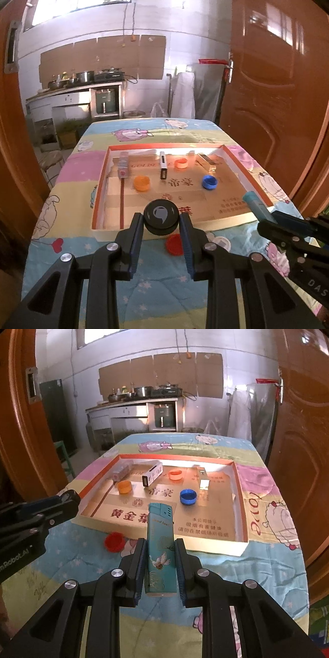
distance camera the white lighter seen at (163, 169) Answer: Roughly 28.7 centimetres.
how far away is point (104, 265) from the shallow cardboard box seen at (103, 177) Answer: Roughly 22.8 centimetres.
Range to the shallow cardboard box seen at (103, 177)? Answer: Roughly 26.9 centimetres.
